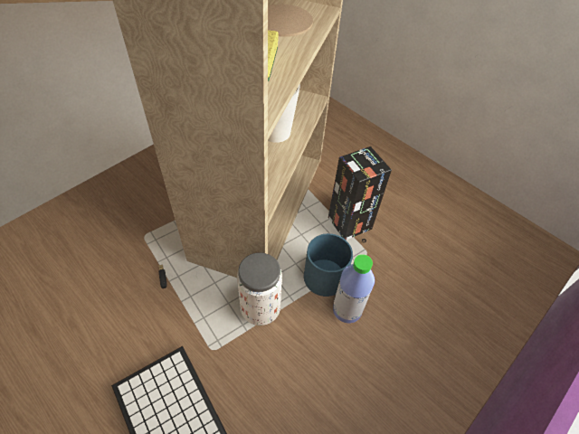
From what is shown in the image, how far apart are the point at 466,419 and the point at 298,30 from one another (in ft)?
2.336

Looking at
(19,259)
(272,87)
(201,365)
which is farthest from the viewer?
(19,259)

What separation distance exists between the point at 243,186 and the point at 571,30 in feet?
2.041

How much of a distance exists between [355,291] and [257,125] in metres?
0.343

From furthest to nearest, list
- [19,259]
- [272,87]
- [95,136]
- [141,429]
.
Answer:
[95,136] → [19,259] → [141,429] → [272,87]

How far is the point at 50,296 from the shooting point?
82.5 centimetres

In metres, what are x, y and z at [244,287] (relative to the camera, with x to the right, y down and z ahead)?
(-0.075, 0.119, 0.708)

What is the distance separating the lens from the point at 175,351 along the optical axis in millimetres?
755

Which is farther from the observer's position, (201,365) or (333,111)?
(333,111)

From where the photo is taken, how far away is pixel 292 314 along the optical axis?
0.823 meters

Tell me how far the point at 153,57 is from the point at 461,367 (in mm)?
717

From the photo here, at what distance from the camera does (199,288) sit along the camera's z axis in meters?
0.847

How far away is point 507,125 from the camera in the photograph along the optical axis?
90.2 centimetres

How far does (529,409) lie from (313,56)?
621mm

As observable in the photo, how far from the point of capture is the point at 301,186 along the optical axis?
1.009m

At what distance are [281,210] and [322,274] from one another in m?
0.230

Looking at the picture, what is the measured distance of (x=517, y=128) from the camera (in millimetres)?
891

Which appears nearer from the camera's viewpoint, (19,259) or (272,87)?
(272,87)

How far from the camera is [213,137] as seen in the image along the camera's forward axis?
57.2 cm

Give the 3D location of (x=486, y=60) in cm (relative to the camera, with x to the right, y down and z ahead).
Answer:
(39.8, -31.8, 85.8)

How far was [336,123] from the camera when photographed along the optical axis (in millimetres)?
1176

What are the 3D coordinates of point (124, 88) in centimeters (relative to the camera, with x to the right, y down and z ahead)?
(-94.2, -73.5, 241.8)
